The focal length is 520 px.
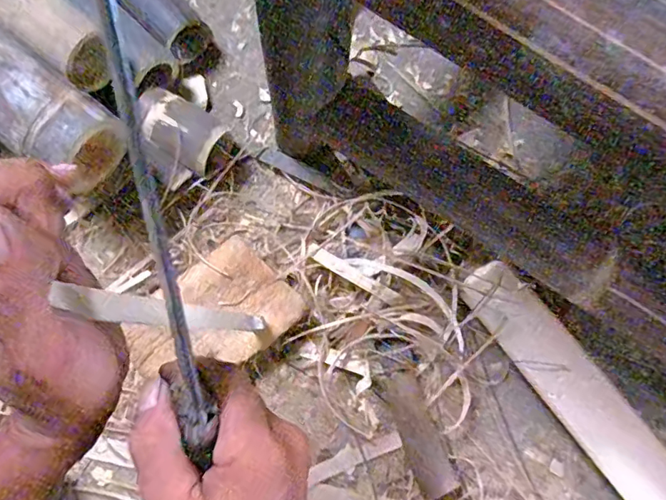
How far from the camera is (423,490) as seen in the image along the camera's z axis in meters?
0.520

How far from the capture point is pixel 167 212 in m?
0.544

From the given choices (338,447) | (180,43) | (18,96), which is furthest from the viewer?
(180,43)

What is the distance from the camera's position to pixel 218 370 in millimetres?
255

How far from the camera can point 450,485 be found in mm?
522

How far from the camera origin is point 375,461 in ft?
1.724

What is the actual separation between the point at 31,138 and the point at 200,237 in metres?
0.184

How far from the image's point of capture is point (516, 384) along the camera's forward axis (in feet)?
1.765

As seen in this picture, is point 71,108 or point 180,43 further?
point 180,43

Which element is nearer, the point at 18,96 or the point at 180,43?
the point at 18,96

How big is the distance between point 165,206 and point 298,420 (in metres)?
0.261

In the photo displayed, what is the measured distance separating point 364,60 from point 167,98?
0.240 m

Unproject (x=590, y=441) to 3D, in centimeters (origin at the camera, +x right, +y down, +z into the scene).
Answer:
(26.4, 19.6, 52.7)

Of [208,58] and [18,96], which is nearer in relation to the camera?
[18,96]

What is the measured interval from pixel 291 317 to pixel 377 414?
0.136 meters

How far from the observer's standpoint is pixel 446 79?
0.633 m

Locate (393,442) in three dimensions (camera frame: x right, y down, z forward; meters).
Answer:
(0.062, 0.198, 0.528)

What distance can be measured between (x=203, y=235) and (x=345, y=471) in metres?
0.288

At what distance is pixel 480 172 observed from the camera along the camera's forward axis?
595 mm

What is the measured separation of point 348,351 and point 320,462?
11.4cm

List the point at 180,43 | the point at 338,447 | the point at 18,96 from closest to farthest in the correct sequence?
the point at 18,96 < the point at 338,447 < the point at 180,43

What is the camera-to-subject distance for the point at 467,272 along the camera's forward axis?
551mm

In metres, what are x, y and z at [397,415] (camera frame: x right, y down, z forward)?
(0.067, 0.172, 0.535)
